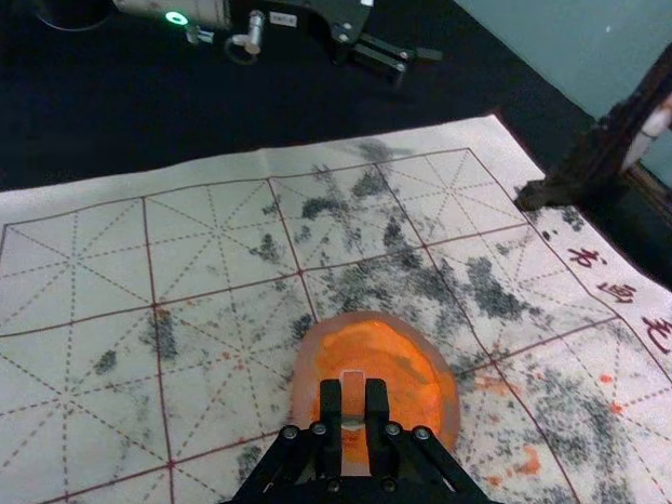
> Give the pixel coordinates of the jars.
I don't see the jars anywhere in the frame.
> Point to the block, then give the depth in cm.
352,398, 15.0 cm
